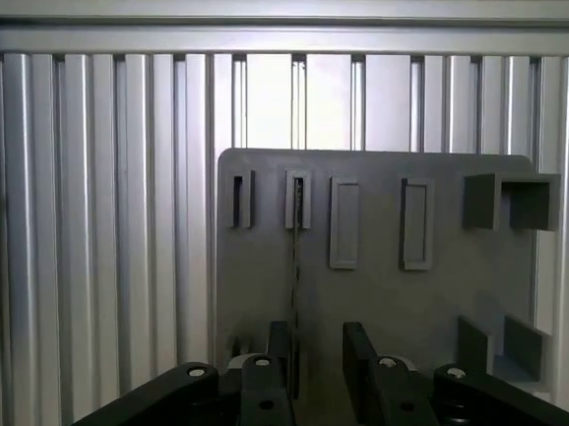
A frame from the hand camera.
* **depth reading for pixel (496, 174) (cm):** 21.5
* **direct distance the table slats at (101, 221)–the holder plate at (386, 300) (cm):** 19.8
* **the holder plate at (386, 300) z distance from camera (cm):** 25.4
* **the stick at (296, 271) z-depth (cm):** 25.3
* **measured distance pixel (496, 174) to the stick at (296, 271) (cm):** 13.1
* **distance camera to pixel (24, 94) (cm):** 25.9
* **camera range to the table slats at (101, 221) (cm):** 26.1
